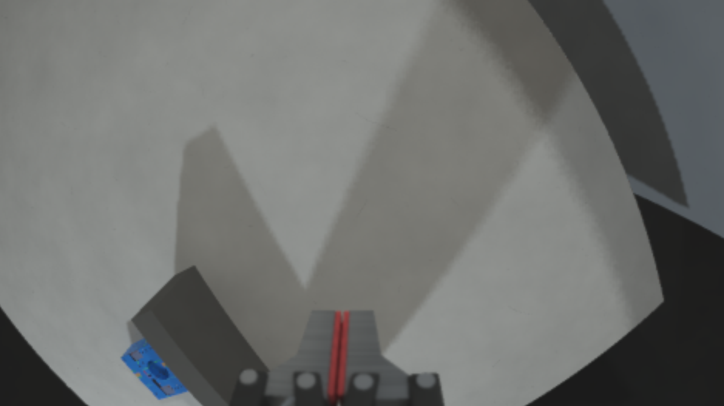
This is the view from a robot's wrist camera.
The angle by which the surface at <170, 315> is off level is 90°.
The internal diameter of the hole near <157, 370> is 2.8 centimeters.
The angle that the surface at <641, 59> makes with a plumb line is 0°.
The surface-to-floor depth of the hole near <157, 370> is 0.8 centimeters.
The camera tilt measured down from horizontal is 74°.
